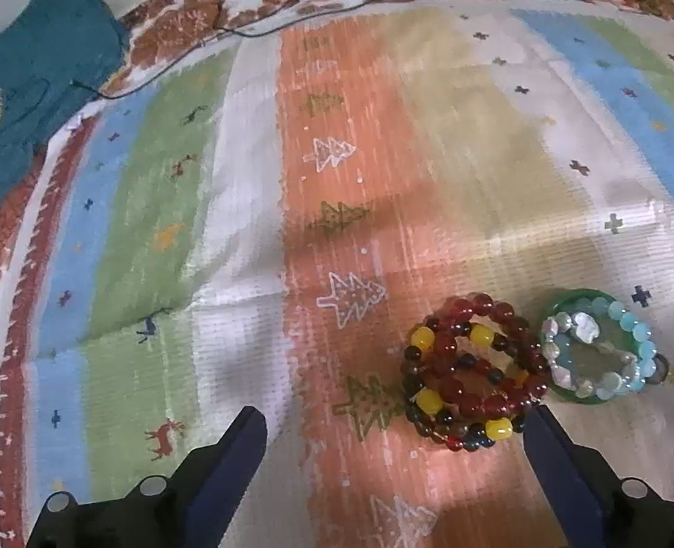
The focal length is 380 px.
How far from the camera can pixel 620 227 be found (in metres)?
0.21

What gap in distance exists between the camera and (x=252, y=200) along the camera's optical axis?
286mm

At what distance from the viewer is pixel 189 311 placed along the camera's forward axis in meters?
0.24

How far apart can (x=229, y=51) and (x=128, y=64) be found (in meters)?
0.26

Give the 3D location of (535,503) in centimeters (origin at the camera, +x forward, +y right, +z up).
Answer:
(15.2, 10.3, -12.2)

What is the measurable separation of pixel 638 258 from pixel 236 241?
288 millimetres

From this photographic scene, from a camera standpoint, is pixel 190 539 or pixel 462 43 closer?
pixel 190 539

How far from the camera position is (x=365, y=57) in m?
0.36

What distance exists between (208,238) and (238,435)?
0.670ft

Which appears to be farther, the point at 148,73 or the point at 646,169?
the point at 148,73

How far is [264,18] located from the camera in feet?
1.55

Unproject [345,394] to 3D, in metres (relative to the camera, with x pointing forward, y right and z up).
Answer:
(0.201, 0.004, -0.067)

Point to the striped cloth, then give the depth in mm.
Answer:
(156, 203), 312 mm

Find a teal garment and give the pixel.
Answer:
[35, 75]

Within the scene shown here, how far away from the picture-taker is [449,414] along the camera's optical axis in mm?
177

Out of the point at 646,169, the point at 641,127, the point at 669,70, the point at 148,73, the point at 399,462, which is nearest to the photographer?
the point at 399,462

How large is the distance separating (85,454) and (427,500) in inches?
9.70

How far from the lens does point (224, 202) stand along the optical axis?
292 mm

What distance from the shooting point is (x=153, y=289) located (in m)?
0.26
